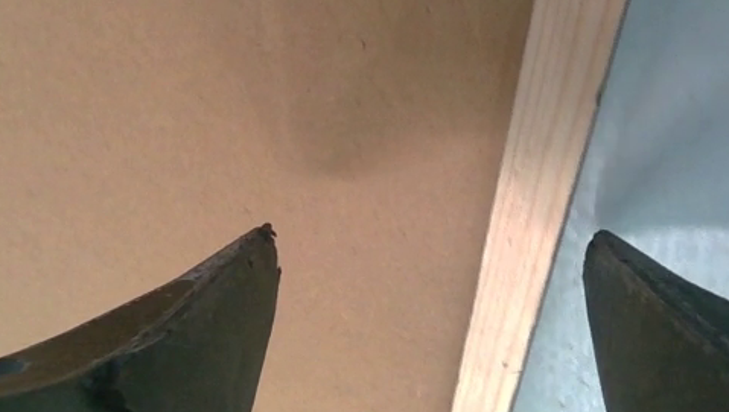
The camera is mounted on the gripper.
<question>Nearer to camera: the spot at pixel x=378, y=55, or the spot at pixel x=684, y=70?</question>
<answer>The spot at pixel x=684, y=70</answer>
<question>Give the 3D distance separating the spot at pixel x=378, y=55 and the spot at pixel x=344, y=222. Answer in cm.</question>
<answer>Approx. 5.0 cm</answer>
<question>Estimate the camera's range to the spot at pixel x=344, y=222. Answer in cm.</question>
<answer>Approx. 18.0 cm</answer>
<question>depth from camera for the spot at pixel x=379, y=193
Answer in cm.</question>
<answer>Approx. 17.0 cm</answer>
